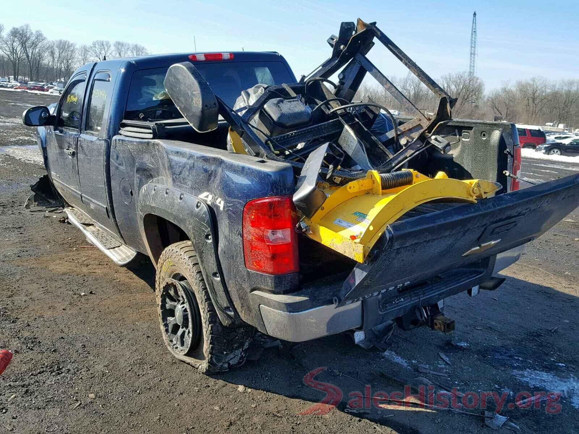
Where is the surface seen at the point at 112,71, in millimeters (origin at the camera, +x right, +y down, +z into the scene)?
(-1571, -1294, 4379)

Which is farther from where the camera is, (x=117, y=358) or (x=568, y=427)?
(x=117, y=358)

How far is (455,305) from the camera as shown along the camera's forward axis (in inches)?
179

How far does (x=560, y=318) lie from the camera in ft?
14.1

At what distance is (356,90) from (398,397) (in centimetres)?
255

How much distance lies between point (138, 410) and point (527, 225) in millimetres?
2626

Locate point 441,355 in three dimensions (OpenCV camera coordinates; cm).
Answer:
(111, 102, 361)

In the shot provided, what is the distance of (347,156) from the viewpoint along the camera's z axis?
3748mm

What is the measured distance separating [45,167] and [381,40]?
4.61m

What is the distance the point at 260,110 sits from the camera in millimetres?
3660

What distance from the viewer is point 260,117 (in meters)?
3.64

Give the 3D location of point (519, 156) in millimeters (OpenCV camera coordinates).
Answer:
(1663, -438, 3564)

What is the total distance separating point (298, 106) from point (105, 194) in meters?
1.82

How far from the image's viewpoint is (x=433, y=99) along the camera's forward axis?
4766mm

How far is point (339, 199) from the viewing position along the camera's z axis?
8.24ft

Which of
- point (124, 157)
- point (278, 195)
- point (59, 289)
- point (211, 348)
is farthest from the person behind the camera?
point (59, 289)

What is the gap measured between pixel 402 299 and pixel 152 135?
208cm

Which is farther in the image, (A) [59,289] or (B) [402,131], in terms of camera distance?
(A) [59,289]

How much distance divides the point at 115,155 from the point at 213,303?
1.67 meters

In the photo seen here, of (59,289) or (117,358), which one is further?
(59,289)

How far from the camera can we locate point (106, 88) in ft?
14.4

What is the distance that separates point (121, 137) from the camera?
3857 mm

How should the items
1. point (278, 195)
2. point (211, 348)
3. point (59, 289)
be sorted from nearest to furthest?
point (278, 195), point (211, 348), point (59, 289)
